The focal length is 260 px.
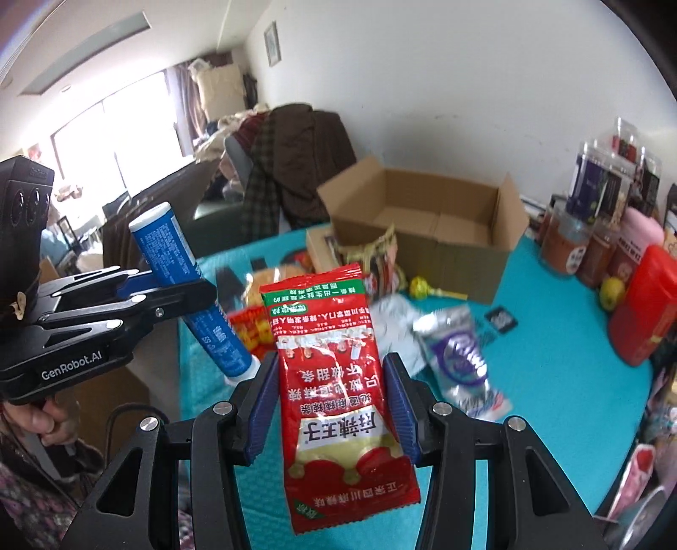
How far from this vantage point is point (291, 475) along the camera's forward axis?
0.299 feet

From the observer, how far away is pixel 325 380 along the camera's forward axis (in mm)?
111

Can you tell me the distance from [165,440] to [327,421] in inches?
2.64

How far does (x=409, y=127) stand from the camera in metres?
0.747

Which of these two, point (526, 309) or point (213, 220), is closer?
point (526, 309)

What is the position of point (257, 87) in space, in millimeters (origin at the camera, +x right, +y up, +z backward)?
(-832, 2182, -2113)

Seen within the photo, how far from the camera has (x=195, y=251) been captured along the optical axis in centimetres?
100.0

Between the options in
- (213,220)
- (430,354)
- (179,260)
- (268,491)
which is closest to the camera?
(179,260)

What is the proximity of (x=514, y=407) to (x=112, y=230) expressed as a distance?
3.565 ft

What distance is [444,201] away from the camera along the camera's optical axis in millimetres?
459

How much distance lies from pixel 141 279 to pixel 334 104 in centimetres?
133.5

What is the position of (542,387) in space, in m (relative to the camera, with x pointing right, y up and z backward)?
(0.226, -0.107, -0.201)

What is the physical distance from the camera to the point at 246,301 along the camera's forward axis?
12.59 inches

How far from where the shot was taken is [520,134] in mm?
417

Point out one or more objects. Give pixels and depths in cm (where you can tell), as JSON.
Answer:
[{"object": "box", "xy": [427, 224], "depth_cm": 45.5}, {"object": "red packet", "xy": [339, 393], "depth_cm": 10.9}, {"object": "tabletop", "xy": [550, 381]}]

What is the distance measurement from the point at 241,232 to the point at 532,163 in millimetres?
876

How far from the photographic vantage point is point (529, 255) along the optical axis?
1.208ft

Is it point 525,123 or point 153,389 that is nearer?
point 525,123
